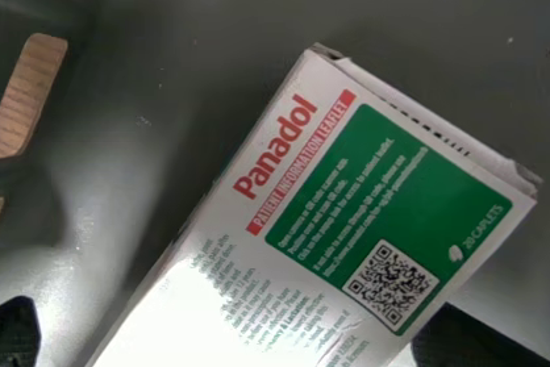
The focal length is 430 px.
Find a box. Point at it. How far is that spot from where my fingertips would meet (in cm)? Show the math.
Where the fingertips would meet: at (218, 320), depth: about 9.5 cm
Box: at (365, 203), depth: about 8.9 cm
Forward = object depth - fingertip depth = 8.9 - 9.5 = -0.6 cm
Right of the fingertips: about 3.1 cm
Down from the fingertips: about -2.7 cm
Distance = sqrt(forward^2 + right^2 + down^2) = sqrt((-0.6)^2 + 3.1^2 + (-2.7)^2) = 4.2 cm
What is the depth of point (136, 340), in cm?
10.0
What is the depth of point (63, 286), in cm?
11.5
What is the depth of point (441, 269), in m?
0.09
